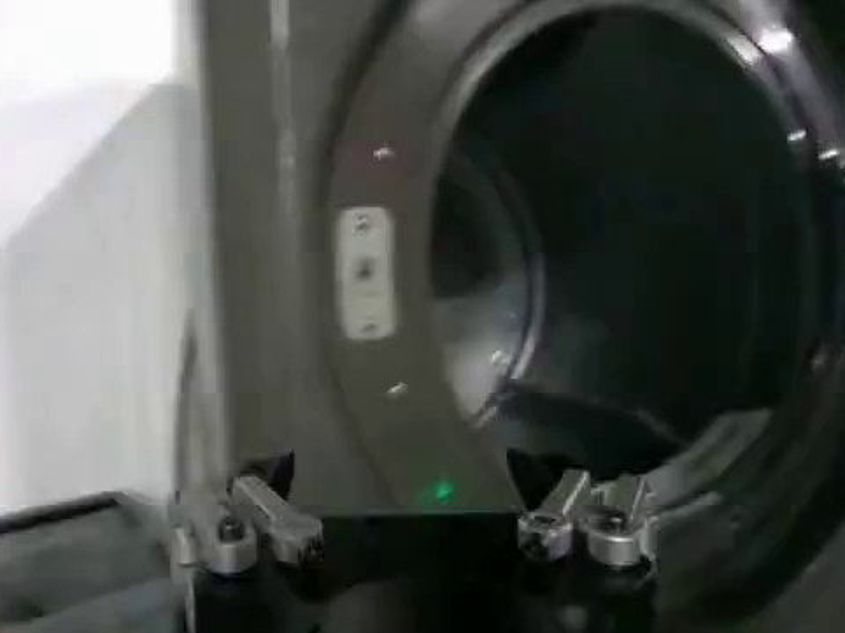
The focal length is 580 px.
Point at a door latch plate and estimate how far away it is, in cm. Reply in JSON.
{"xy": [367, 272], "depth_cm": 36.9}
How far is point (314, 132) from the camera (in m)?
0.357
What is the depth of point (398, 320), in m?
0.376
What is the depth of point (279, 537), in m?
0.137
